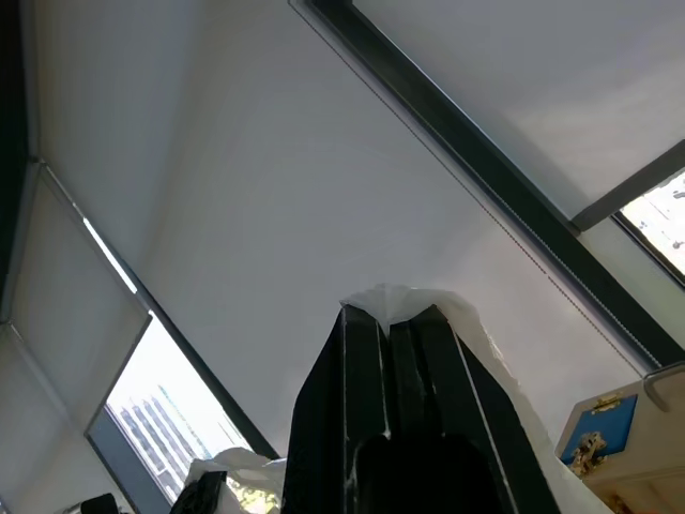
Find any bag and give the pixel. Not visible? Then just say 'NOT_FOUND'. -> (385, 301)
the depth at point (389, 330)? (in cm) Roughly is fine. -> 8
